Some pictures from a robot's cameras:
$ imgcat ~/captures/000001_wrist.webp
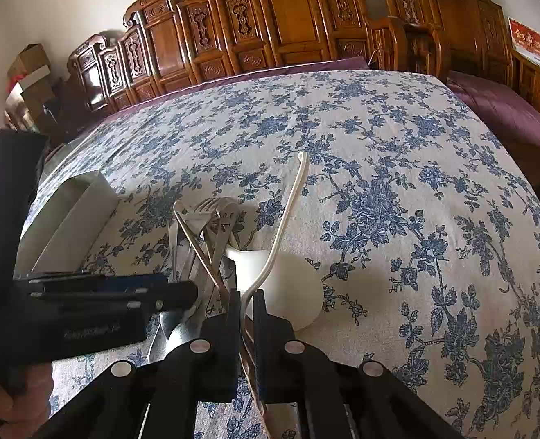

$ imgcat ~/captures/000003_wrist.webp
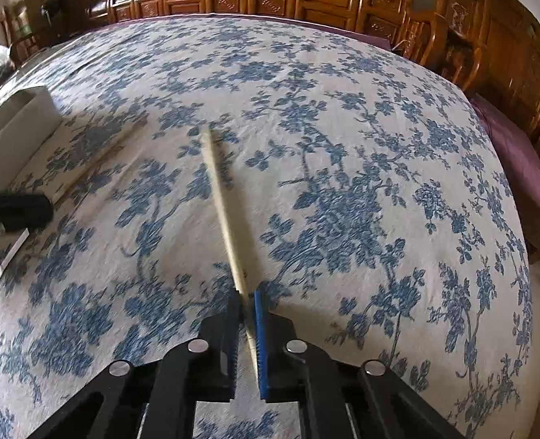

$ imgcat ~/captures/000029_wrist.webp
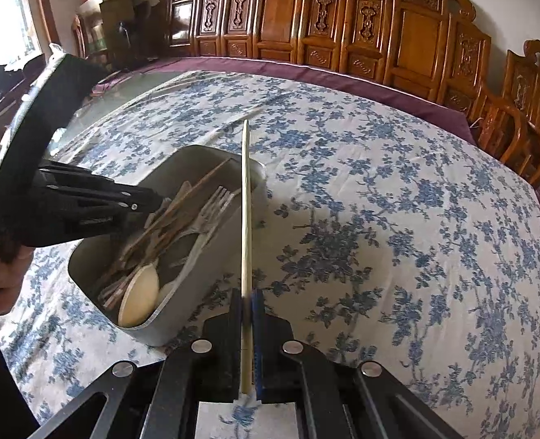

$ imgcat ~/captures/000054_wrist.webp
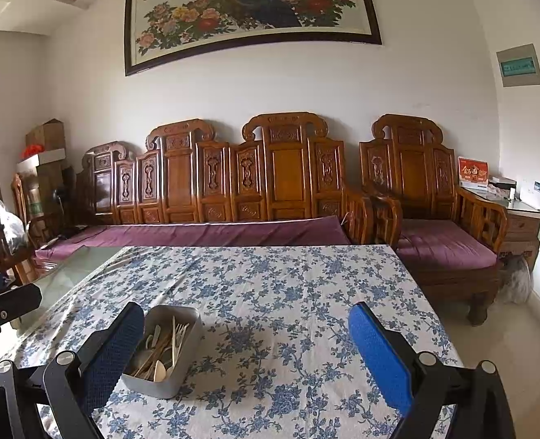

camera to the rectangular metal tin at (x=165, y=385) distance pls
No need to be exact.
314 millimeters

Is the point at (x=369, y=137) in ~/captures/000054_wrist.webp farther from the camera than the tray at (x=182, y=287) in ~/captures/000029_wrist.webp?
Yes

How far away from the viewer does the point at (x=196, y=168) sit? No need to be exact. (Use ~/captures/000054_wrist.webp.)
1555 millimeters

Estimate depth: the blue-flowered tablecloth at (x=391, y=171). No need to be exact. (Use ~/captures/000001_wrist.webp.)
234 millimeters

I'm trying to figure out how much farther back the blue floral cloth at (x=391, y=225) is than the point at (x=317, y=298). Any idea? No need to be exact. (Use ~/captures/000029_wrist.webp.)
56 millimeters

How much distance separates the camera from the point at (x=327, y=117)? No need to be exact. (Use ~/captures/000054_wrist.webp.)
1450 millimeters

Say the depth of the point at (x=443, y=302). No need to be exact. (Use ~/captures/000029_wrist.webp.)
212 millimeters

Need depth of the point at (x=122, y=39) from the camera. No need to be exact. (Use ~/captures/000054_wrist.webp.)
1360 millimeters

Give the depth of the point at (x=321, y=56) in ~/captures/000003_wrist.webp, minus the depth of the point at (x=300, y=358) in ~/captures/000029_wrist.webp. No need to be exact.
241 millimeters

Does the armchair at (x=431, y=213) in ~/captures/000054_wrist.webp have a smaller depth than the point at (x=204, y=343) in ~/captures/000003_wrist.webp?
No

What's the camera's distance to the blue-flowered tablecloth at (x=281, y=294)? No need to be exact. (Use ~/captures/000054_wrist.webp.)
623 millimeters

